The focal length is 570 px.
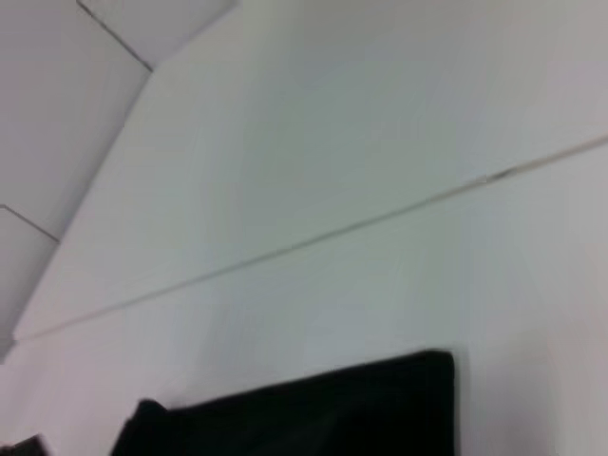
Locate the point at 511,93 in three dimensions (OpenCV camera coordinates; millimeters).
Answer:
(138, -94, 397)

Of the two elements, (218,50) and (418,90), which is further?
(218,50)

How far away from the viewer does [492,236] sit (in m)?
0.336

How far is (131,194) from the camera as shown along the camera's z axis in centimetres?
79.9

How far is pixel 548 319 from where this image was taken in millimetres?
283

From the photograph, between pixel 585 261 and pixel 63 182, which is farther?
pixel 63 182

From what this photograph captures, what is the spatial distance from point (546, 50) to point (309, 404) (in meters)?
0.285

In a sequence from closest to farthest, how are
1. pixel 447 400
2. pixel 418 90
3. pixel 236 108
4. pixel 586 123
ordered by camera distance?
1. pixel 447 400
2. pixel 586 123
3. pixel 418 90
4. pixel 236 108

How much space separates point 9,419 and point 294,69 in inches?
19.89

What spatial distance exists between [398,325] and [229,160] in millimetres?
364

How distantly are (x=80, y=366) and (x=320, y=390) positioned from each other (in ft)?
1.152

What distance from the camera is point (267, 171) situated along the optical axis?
0.570 metres

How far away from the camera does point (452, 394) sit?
289 mm

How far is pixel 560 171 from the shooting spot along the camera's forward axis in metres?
0.330

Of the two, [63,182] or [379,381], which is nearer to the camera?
[379,381]

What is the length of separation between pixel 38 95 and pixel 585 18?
82.6 cm

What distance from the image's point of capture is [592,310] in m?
0.271

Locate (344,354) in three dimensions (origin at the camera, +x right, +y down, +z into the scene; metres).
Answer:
(0.022, 0.077, 0.359)

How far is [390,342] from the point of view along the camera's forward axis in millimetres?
340

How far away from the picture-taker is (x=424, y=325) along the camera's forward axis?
13.01 inches

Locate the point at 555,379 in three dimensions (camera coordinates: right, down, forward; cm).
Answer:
(11.1, 6.8, 26.4)

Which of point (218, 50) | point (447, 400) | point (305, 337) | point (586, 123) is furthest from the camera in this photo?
point (218, 50)

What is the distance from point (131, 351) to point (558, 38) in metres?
0.441
